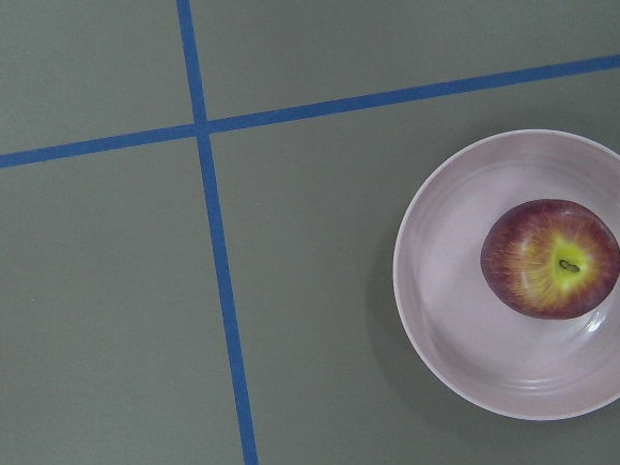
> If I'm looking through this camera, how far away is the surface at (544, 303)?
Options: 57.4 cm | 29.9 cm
29.9 cm
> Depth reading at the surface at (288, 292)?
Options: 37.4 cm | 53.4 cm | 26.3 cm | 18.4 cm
37.4 cm
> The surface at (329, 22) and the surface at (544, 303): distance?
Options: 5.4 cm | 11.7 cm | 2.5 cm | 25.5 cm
25.5 cm
